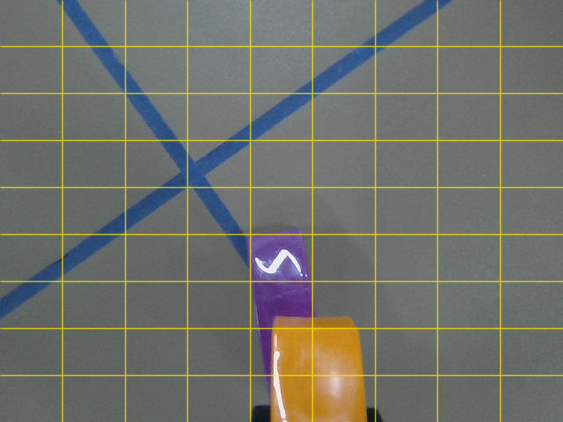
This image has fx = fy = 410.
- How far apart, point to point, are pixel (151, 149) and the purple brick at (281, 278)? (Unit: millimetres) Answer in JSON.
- {"answer_mm": 111}
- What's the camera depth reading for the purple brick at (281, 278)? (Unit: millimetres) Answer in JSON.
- {"answer_mm": 212}
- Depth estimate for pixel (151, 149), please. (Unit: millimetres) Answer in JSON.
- {"answer_mm": 244}
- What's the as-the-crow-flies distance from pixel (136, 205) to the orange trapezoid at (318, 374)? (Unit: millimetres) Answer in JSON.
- {"answer_mm": 157}
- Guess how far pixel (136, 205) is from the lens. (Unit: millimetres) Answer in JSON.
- {"answer_mm": 243}
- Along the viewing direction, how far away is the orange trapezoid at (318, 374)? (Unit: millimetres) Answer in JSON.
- {"answer_mm": 136}
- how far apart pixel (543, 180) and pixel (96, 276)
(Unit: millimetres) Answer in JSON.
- {"answer_mm": 270}
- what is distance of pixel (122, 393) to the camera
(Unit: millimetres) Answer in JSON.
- {"answer_mm": 240}
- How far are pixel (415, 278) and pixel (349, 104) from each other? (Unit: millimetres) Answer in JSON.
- {"answer_mm": 110}
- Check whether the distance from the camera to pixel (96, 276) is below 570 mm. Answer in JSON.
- {"answer": true}
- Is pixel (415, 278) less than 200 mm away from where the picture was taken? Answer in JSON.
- {"answer": false}
